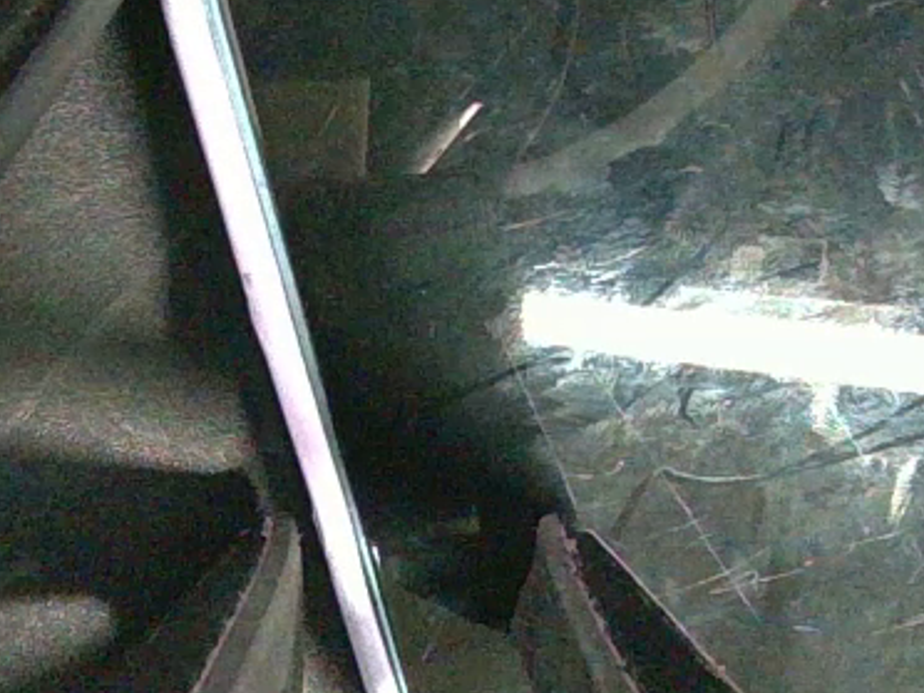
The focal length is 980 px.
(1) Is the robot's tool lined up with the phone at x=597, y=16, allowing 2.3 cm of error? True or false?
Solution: false
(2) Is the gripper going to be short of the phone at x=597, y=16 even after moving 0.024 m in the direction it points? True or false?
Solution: false
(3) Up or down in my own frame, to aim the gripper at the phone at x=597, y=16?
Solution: up
